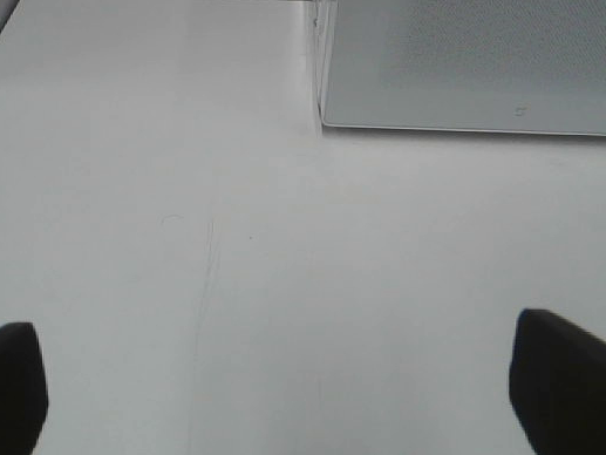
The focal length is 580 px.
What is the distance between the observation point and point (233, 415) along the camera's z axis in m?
0.371

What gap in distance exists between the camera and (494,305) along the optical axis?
1.429 ft

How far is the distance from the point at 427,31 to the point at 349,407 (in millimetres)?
290

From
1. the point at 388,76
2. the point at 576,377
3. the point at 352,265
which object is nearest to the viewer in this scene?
the point at 576,377

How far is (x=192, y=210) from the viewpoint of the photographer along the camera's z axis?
1.578ft

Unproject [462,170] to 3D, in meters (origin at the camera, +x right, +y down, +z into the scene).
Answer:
(0.143, -0.051, 0.523)

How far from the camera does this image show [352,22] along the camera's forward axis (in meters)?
0.451

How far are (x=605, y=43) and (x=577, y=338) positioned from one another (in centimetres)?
44.1

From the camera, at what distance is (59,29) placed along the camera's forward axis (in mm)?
642

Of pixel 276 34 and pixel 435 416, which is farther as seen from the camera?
pixel 276 34

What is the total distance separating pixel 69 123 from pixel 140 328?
24.1cm

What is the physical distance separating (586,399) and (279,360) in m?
0.311

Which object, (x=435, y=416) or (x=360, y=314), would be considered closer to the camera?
(x=435, y=416)

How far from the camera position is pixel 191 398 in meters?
0.377

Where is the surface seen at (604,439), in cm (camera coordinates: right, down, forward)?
(4.8, 3.4, 9.5)

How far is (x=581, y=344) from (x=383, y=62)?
406 millimetres

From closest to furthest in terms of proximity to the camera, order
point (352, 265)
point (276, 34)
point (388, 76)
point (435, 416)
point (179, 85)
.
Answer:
point (435, 416) < point (352, 265) < point (388, 76) < point (179, 85) < point (276, 34)

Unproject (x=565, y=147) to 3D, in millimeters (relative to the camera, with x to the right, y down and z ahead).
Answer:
(244, -75, 548)

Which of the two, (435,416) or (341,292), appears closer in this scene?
(435,416)

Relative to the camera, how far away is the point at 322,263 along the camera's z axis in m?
0.452

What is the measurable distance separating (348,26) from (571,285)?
26.2 cm

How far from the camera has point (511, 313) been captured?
0.432 m

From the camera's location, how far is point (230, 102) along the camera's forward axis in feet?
1.886
